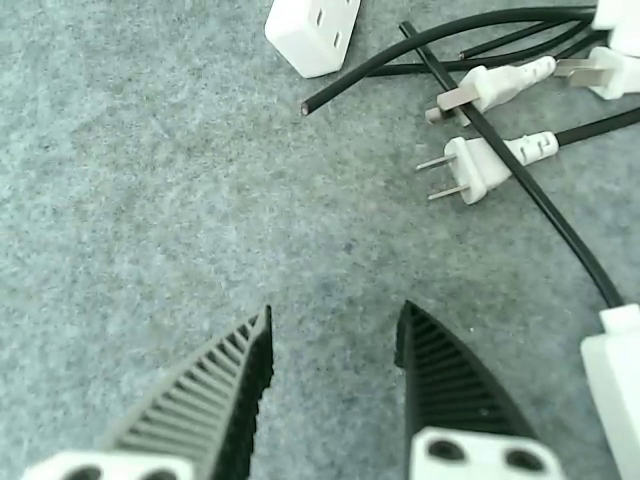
At what distance from the camera does point x=526, y=273 appear in centimetres?
=> The depth of point x=526, y=273 is 16.2 cm.
Along the viewing direction, how far away is point x=103, y=427 in centimetres?
=> From where the picture was taken, point x=103, y=427 is about 16.3 cm away.
Has point x=555, y=355 got more than 30 cm of space between it and the camera?
=> No
What's the range from the camera to point x=623, y=256 in centimetres?
=> Point x=623, y=256 sits 15.9 cm from the camera.
Point x=547, y=324 — depth in centimetres?
=> The depth at point x=547, y=324 is 16.1 cm.
Distance of point x=273, y=443 from the lens in centimetres?
=> Point x=273, y=443 appears at a camera distance of 16.1 cm.
Let me know whether point x=531, y=367 is farther from the camera than 20 cm.
=> No
How far apart, point to point, are point x=547, y=324 and point x=526, y=273 in centimetres?
=> The straight-line distance between point x=547, y=324 and point x=526, y=273 is 1.9 cm.
